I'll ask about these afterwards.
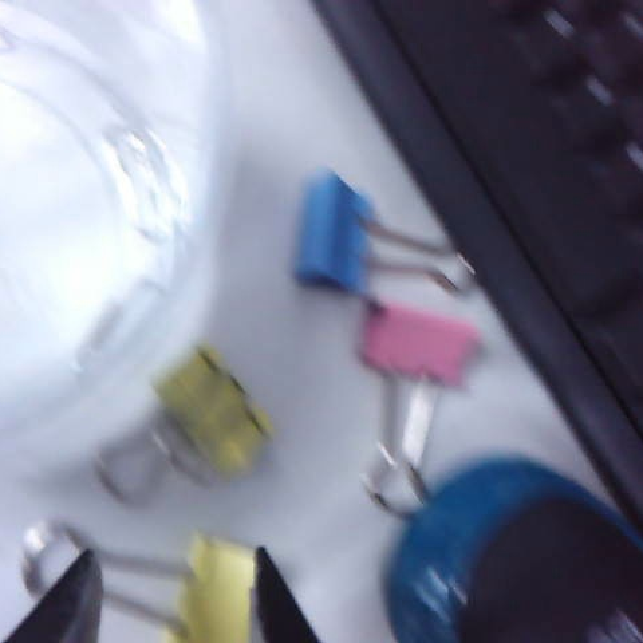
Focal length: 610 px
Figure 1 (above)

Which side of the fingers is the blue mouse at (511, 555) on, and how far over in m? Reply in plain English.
Seen from the wrist camera, the blue mouse at (511, 555) is offset from the fingertips by 0.062 metres right.

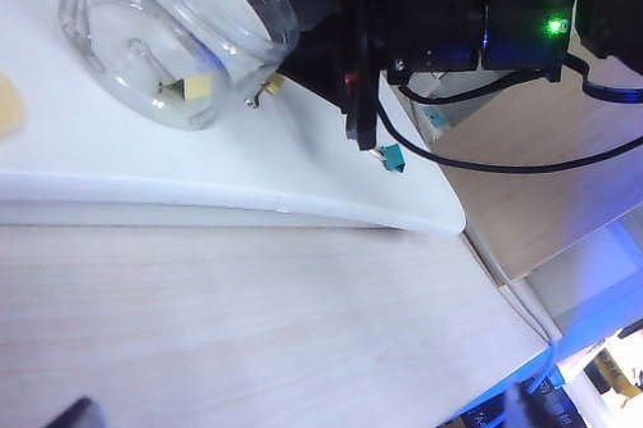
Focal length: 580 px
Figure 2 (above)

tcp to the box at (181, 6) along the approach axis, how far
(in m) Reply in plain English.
The remaining forward travel before the fingers are even with the box at (181, 6) is 0.189 metres.

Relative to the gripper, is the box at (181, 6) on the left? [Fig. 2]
yes

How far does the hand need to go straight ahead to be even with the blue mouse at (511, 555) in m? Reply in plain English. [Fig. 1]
Depth-wise, along the approach, the blue mouse at (511, 555) lies in front of the fingers by 0.018 metres.

